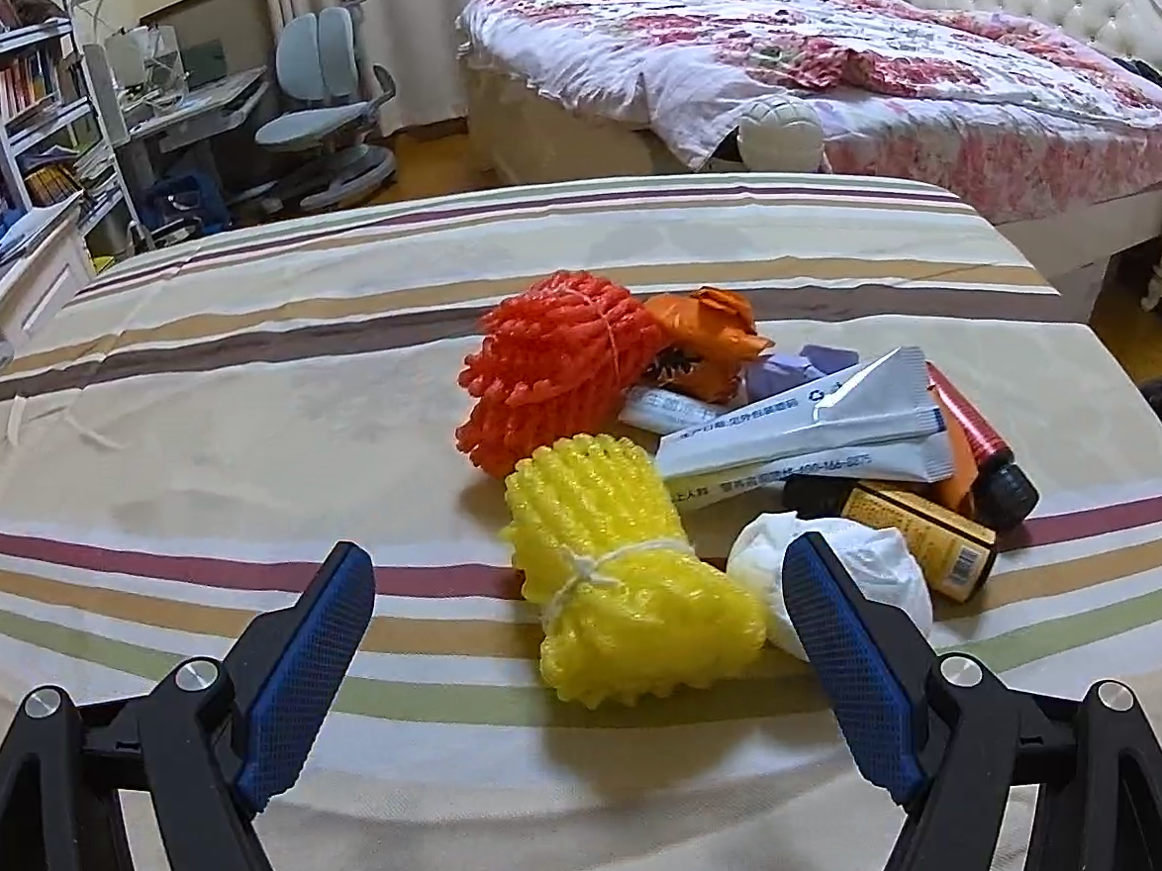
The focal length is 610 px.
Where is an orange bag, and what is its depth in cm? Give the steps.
Location: (708, 326)
Edge pixels: (708, 287), (710, 402)
Size in the image = sqrt((710 - 708)**2 + (402 - 287)**2) = 115 px
Real size ~ 4.2 cm
Depth = focal length * real size / size in the image = 610 * 4.2 / 115 = 22.3 cm
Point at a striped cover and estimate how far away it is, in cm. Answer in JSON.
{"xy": [235, 406], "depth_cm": 26.0}
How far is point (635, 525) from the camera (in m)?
0.141
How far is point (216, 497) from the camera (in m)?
0.215
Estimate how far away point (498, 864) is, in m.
0.113
